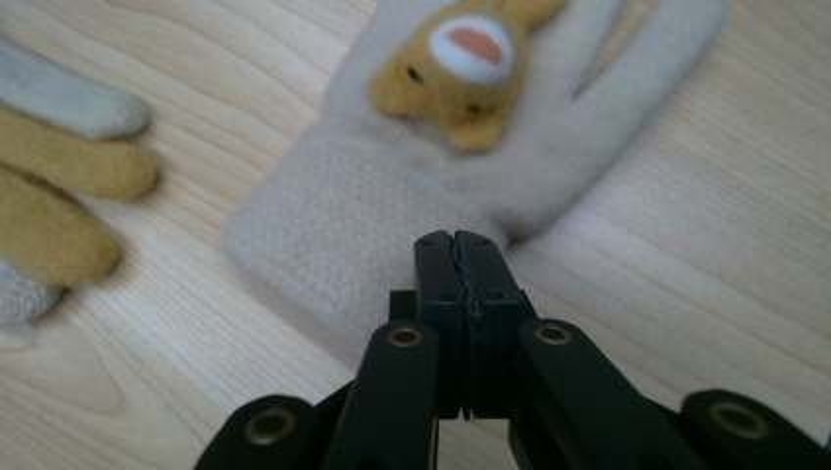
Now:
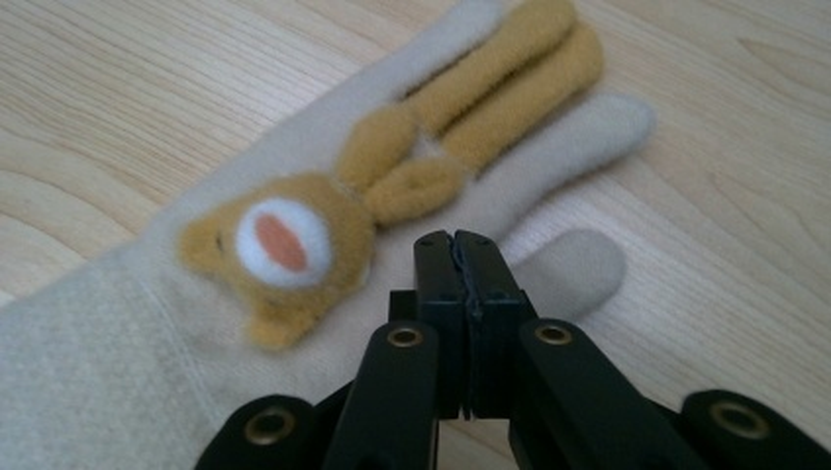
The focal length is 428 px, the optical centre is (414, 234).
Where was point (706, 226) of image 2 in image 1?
[767, 33]
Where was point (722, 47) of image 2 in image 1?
out of view
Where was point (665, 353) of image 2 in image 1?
[721, 135]
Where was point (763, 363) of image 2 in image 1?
[807, 145]
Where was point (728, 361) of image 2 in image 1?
[776, 143]
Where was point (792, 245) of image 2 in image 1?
out of view
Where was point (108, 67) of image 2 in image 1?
out of view
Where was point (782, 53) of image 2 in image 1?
out of view
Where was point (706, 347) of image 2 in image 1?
[758, 131]
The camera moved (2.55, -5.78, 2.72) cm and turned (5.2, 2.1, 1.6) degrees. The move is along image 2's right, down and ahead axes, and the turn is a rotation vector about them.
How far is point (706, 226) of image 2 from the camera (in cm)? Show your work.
Same point in image 1: (767, 33)
Lens distortion: small
Corrected for the turn = (767, 33) rotated by (-5.2, -2.1, -1.6) degrees = (724, 75)
Parallax in y = 75 - 226 = -151 px
Pixels from centre = 75 - 234 = -159 px
Depth = (focal length * move down - pixels from centre * move ahead) / parallax = (428 * (-5.78) - (-159) * 2.72) / (-151) = (-2473.84 - (-432.48)) / (-151) = -2041.36 / (-151) = 13.5 cm
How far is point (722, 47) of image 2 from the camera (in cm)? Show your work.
Same point in image 1: out of view, so can't triangulate
Depth by eye: about 15.1 cm
